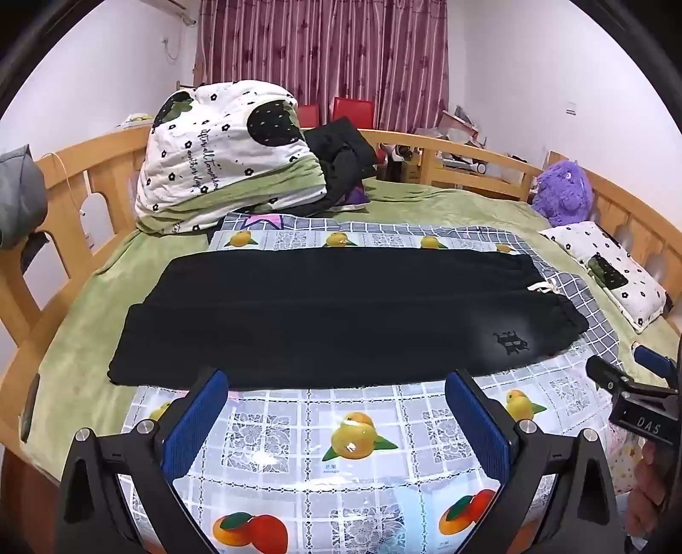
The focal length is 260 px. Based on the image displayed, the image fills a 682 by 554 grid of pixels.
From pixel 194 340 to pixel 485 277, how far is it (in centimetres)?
60.0

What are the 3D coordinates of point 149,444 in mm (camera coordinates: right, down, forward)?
(-57, 45, 55)

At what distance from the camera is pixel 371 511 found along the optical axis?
0.675 ft

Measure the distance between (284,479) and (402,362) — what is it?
8.81 inches

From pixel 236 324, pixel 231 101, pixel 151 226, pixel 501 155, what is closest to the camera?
pixel 236 324

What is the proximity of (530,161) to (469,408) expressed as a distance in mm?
1960

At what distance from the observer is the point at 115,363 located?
1.004 ft

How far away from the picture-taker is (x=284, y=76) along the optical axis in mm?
1654

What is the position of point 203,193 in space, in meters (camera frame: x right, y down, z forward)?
(-0.392, -0.301, 0.657)

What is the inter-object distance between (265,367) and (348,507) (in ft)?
0.696

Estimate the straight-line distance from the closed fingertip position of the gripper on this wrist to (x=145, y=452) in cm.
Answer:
9.7

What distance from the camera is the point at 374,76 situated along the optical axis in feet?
5.597

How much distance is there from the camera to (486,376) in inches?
13.80

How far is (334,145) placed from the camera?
81.0cm

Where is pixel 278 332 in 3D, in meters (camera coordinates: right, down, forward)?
(-0.086, 0.054, 0.384)

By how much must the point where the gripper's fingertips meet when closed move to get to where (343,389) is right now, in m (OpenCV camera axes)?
(0.009, 0.089, 0.203)

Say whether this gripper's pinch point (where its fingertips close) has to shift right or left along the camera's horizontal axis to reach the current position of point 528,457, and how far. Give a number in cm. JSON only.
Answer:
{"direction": "right", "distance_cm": 5.7}

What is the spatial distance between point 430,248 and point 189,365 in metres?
0.597

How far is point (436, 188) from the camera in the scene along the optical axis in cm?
107.2

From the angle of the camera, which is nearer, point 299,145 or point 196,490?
point 196,490

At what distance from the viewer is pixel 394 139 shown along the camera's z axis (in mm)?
972

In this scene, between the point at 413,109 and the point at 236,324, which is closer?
the point at 236,324

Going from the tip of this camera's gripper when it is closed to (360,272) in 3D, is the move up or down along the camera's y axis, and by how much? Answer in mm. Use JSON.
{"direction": "up", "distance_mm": 84}

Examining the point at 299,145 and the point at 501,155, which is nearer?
the point at 299,145

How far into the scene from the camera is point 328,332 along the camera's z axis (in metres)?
0.388

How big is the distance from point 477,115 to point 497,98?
0.331 meters

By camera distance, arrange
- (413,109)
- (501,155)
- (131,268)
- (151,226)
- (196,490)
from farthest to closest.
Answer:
(413,109), (501,155), (151,226), (131,268), (196,490)
